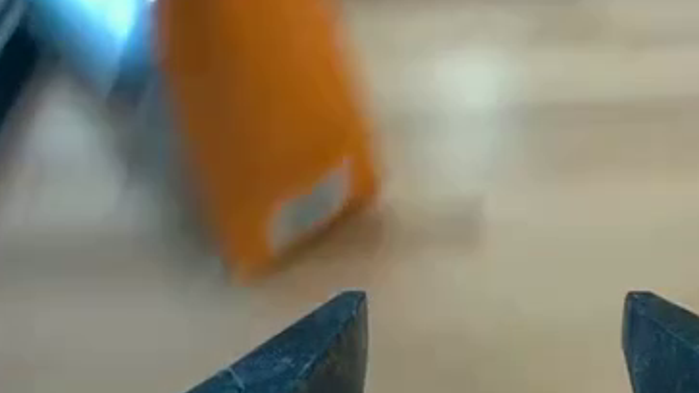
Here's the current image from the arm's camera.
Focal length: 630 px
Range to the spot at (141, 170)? About 270 mm from the camera.
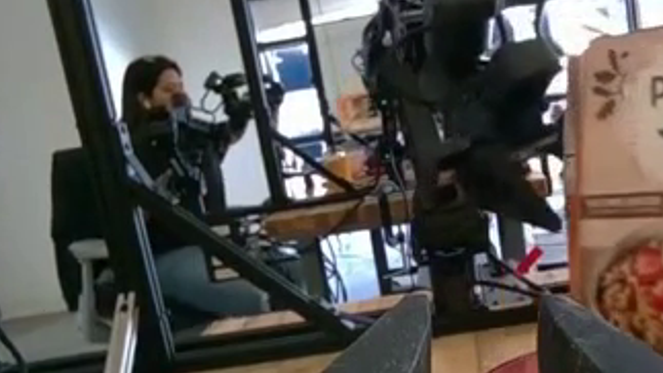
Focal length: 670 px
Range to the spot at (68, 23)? About 780 mm from the camera.
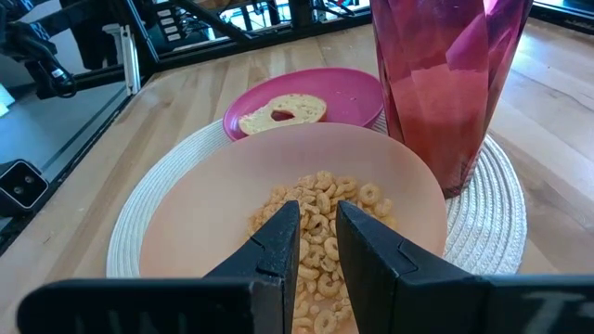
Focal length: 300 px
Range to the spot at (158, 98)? About 555 mm from the camera.
